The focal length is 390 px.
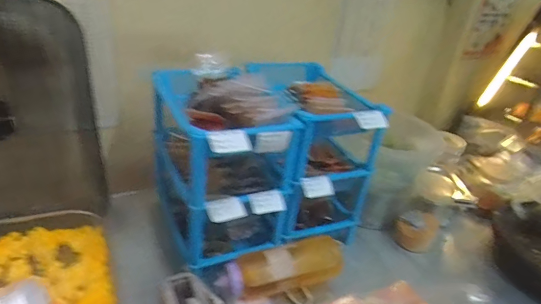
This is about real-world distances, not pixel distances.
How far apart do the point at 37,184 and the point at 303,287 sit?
25.84 inches

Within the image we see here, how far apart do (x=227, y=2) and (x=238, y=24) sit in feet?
0.265

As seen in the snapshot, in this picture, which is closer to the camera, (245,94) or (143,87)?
(245,94)

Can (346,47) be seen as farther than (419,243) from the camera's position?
Yes

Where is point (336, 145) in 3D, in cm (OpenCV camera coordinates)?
(14.8, -1.4, 86.7)

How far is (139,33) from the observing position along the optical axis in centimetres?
89.7

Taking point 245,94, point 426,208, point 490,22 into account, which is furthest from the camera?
point 490,22

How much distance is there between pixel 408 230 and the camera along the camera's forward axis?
0.892 meters

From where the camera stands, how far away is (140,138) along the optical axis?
3.123ft

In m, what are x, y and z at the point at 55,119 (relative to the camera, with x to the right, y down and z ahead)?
(-0.486, -0.074, 0.881)

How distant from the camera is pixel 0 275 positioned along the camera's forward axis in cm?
69.6

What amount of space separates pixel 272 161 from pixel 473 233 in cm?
52.8

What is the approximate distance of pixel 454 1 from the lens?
1.349 metres

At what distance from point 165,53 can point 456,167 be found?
0.882m

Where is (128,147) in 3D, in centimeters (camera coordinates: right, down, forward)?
(-34.6, -1.0, 94.7)

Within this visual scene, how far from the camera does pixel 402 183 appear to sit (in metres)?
0.869

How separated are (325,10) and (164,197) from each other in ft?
2.344

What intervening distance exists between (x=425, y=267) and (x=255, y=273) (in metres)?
0.409

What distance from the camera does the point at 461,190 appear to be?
0.916m

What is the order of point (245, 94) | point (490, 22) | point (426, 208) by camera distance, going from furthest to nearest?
1. point (490, 22)
2. point (426, 208)
3. point (245, 94)

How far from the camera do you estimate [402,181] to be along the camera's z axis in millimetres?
867

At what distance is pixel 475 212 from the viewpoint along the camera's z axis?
898mm

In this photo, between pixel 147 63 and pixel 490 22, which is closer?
pixel 147 63
